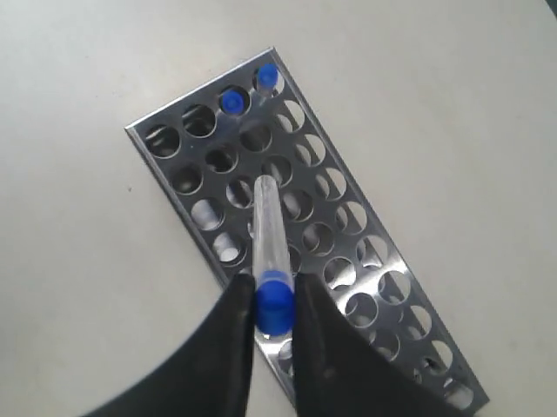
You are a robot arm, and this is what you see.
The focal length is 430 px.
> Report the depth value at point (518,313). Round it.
Approx. 0.39 metres
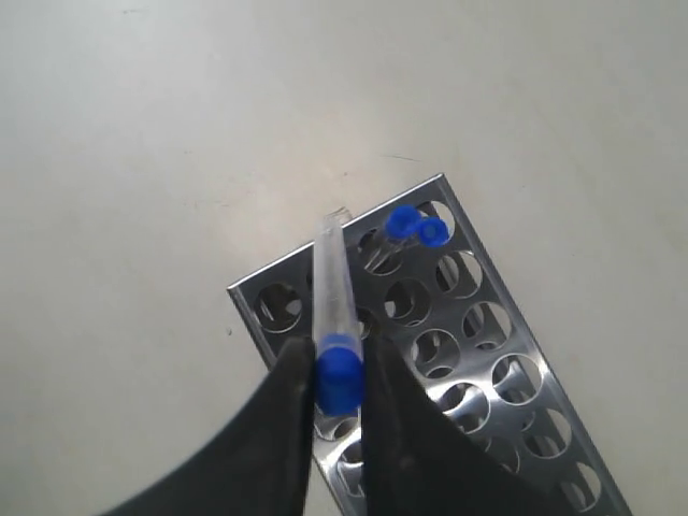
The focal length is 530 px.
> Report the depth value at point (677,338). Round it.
Approx. 0.32 metres
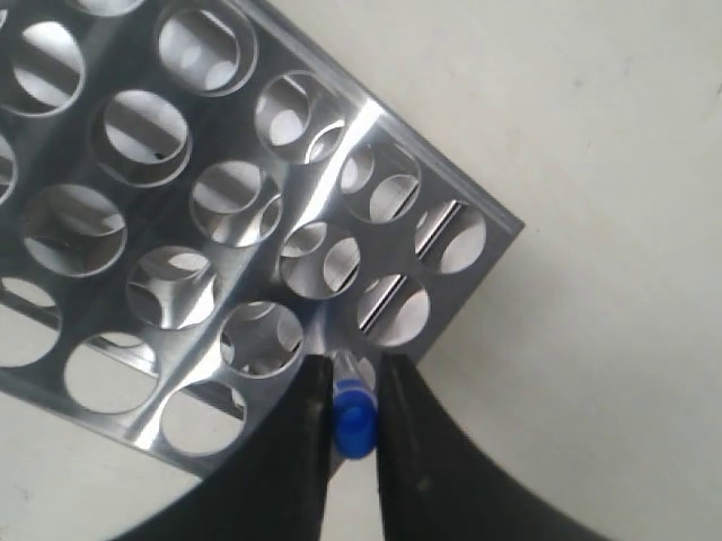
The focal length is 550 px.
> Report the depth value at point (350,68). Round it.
Approx. 0.22 metres
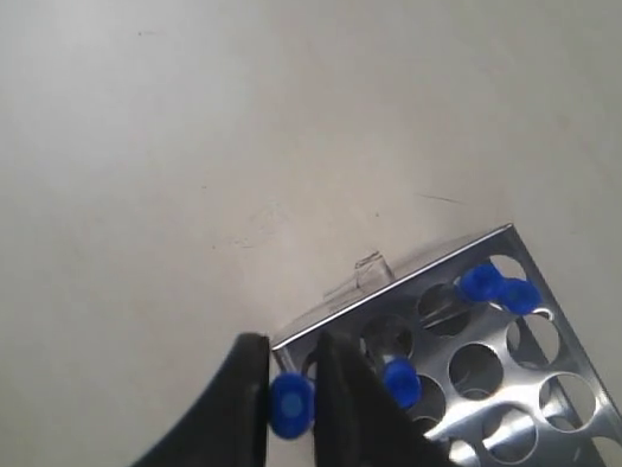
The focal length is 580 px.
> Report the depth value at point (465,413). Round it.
Approx. 0.22 metres
